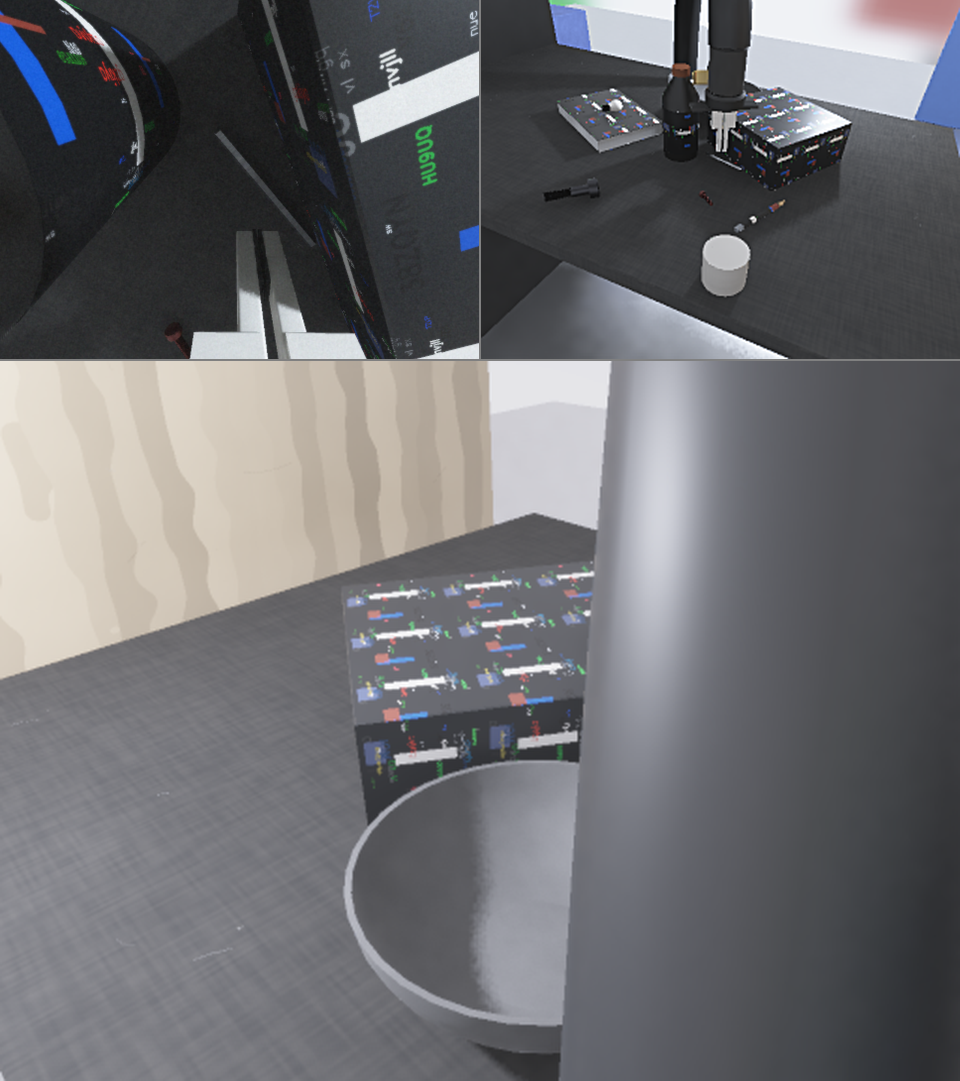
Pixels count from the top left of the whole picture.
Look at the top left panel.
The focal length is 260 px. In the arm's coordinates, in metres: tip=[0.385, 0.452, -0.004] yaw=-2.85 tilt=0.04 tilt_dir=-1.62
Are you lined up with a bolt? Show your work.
Bolt: at (176, 335)
Spot straight below the gripper: (251, 207)
Offset right in the image: about -0.047 m
Offset up in the image: about -0.085 m
Image right, in the arm's axes = (cos(yaw), sin(yaw)) = (cos(-2.85), sin(-2.85)) = (-0.958, -0.287)
Image up, in the arm's axes = (-sin(yaw), cos(yaw)) = (0.287, -0.958)
Move = offset right * image right + offset up * image up = -0.047 * (-0.958, -0.287) + (-0.085) * (0.287, -0.958) = (0.021, 0.095) m
Target = tip + move = (0.385, 0.452) + (0.021, 0.095) = (0.406, 0.547) m
Length of the move = sqrt(0.021^2 + 0.095^2) = 0.097 m
Lined up (within 0.02 m)? 0.097 >= 0.02, so no
